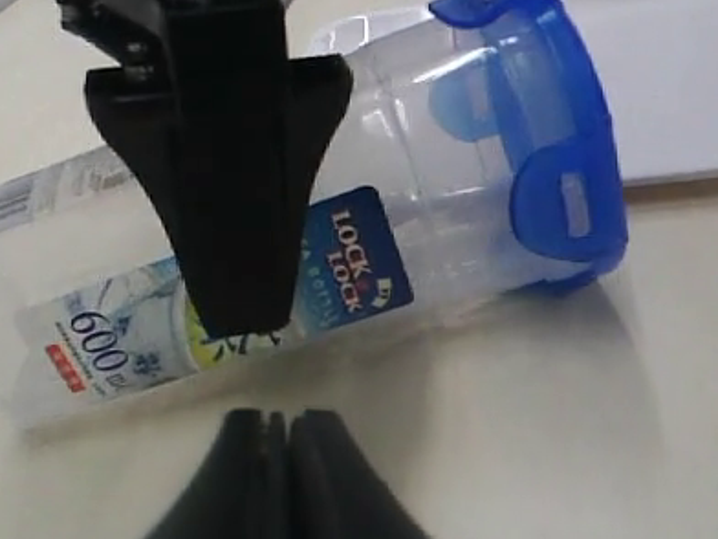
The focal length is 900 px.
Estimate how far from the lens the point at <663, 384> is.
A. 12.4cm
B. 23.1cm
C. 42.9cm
B.
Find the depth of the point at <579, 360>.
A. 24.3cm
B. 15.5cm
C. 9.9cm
A.
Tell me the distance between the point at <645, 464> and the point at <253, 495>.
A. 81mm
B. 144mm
B.
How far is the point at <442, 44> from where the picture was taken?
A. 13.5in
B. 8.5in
B.
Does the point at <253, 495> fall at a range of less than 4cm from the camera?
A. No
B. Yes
A.
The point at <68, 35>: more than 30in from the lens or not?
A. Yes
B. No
B.
